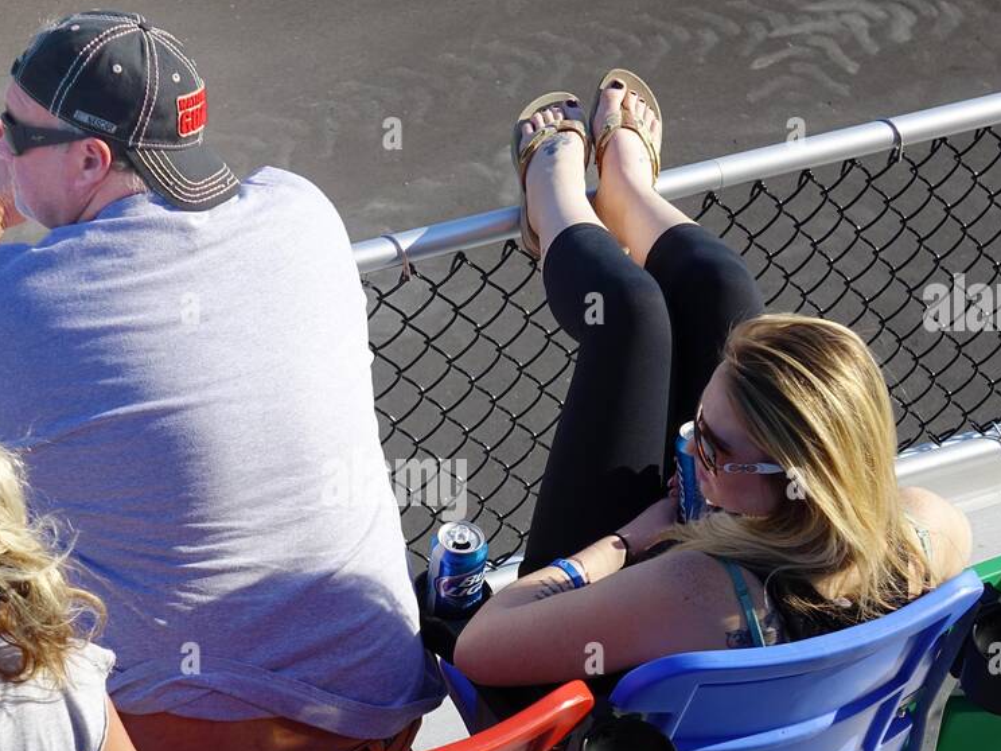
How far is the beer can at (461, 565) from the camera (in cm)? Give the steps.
Opposite edges: (458, 521), (457, 620)
Physical size ≈ 17.6 cm
Size in the image = sqrt((458 - 457)^2 + (620 - 521)^2) = 99 px
Focal length ≈ 3440 px
Depth = focal length * physical size / size in the image = 3440 * 17.6 / 99 = 611.6 cm
